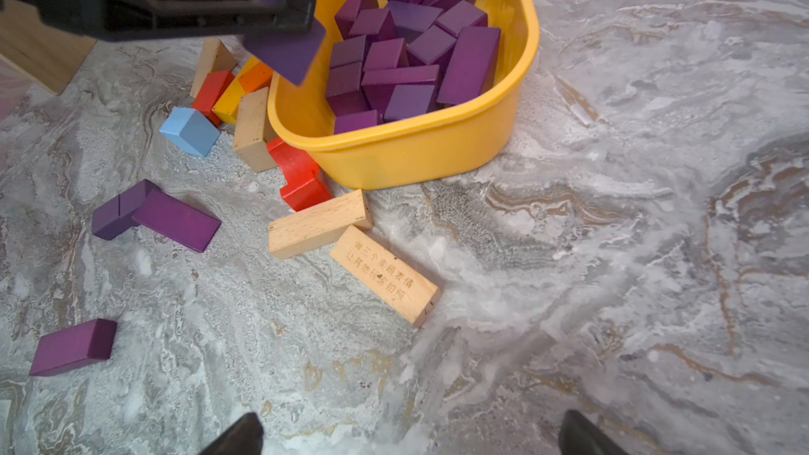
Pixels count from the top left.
Poking the purple brick located at (283, 52) so it moves away from the image's vertical centre line: right or left side?
right

Would the horizontal pixel coordinate of the centre be smaller than that of the purple brick located at (283, 52)?
no

